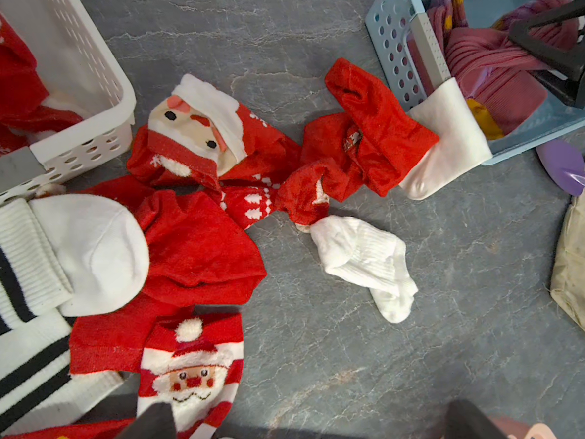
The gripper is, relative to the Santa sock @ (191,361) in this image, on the right.
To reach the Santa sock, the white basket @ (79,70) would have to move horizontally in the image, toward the right.
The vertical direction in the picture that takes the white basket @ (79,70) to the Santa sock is down.
